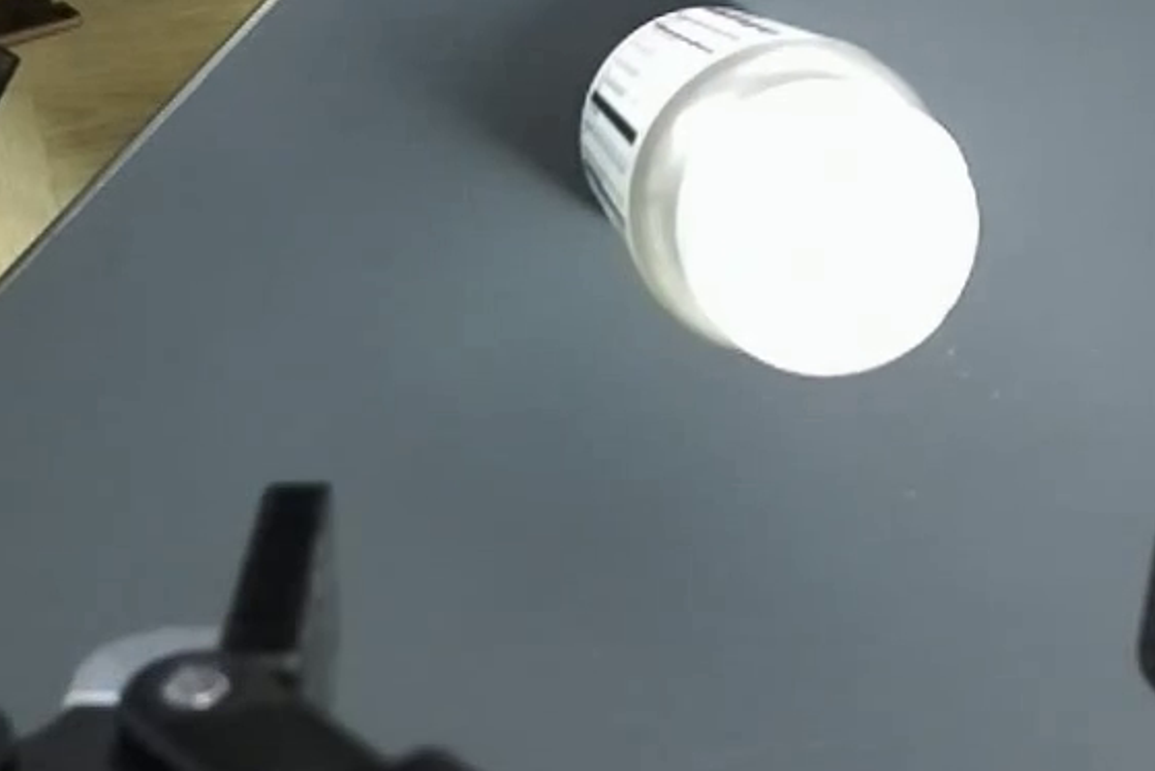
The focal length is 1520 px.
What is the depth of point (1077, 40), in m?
0.31
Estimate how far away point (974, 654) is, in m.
0.35
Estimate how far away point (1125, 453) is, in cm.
34.1
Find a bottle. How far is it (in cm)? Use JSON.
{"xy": [792, 209], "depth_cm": 21.1}
